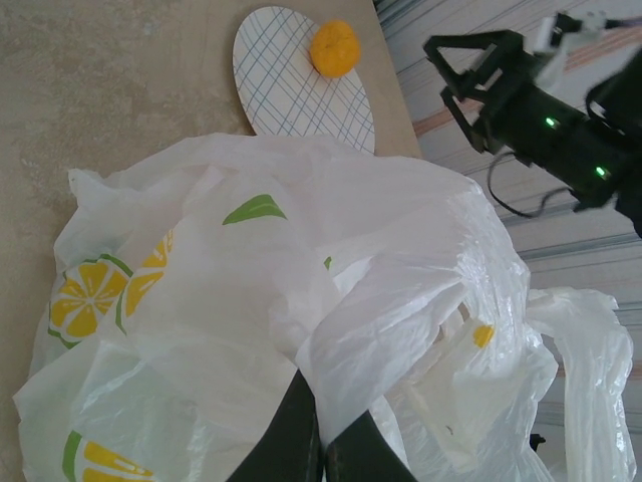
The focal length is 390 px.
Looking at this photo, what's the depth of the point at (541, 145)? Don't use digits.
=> thirty-five centimetres
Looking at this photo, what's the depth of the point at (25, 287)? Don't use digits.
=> twenty-seven centimetres
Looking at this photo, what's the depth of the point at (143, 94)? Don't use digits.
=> thirty-six centimetres
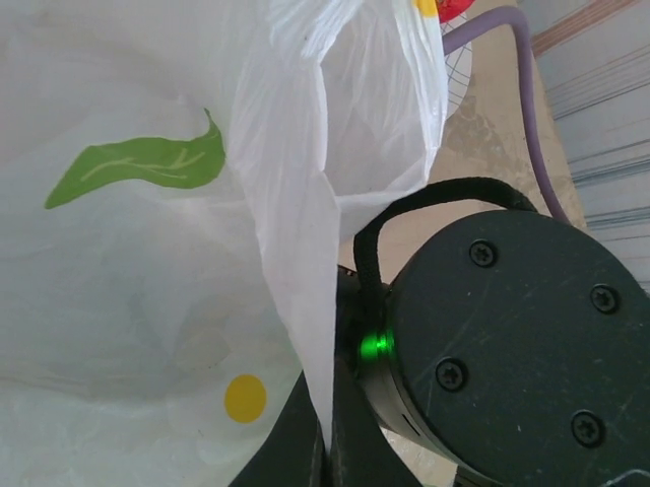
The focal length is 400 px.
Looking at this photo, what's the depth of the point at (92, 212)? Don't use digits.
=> twenty-four centimetres
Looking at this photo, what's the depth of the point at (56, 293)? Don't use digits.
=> twenty-three centimetres
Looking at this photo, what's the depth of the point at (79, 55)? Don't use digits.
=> twenty-four centimetres
